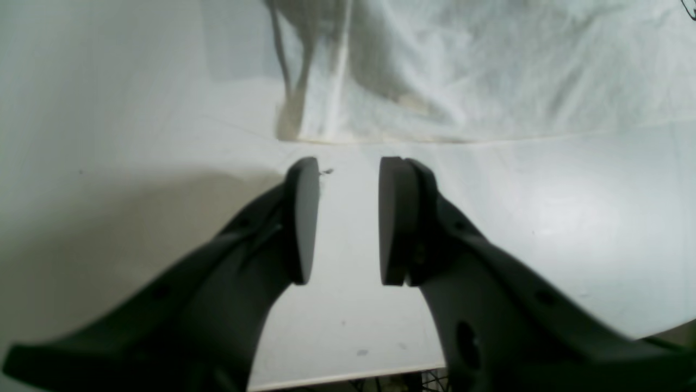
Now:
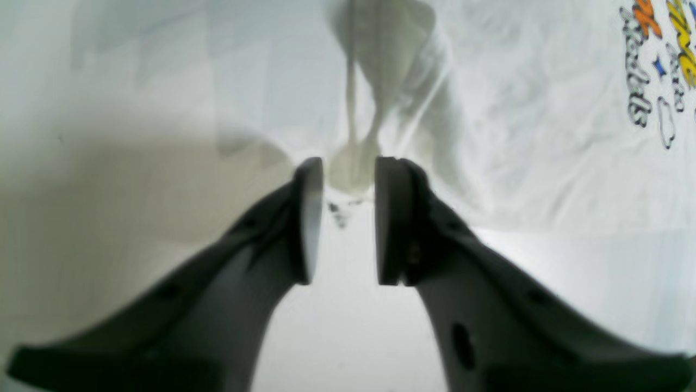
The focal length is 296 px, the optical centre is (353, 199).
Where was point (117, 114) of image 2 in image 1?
[104, 145]
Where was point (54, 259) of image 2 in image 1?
[88, 264]
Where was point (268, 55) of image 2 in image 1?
[206, 59]
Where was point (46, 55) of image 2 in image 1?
[49, 116]
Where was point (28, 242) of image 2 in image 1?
[68, 254]
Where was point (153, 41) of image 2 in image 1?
[115, 80]
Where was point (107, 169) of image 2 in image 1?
[107, 189]
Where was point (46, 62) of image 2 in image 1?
[50, 121]
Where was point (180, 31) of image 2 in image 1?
[133, 65]
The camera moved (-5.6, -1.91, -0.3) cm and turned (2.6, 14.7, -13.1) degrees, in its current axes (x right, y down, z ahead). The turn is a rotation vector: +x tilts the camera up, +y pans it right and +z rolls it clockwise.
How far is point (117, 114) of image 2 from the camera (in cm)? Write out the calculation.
Match in image 1: (104, 145)
Lens distortion: small
Without the rotation = (104, 145) rotated by (-2.6, -14.7, 13.1) degrees = (-33, 63)
Disparity in x = -33 - 117 = -150 px
Pixels from centre = -33 - 353 = -386 px
Depth = (focal length * move right - pixels from centre * move ahead) / disparity = (296 * (-5.6) - (-386) * (-0.3)) / (-150) = (-1657.6 - 115.8) / (-150) = -1773.4 / (-150) = 11.8 cm
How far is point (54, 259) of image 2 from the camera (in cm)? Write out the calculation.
Match in image 1: (88, 264)
Lens distortion: small
Without the rotation = (88, 264) rotated by (-2.6, -14.7, 13.1) degrees = (-112, 208)
Disparity in x = -112 - 54 = -166 px
Pixels from centre = -112 - 353 = -465 px
Depth = (focal length * move right - pixels from centre * move ahead) / disparity = (296 * (-5.6) - (-465) * (-0.3)) / (-166) = (-1657.6 - 139.5) / (-166) = -1797.1 / (-166) = 10.8 cm
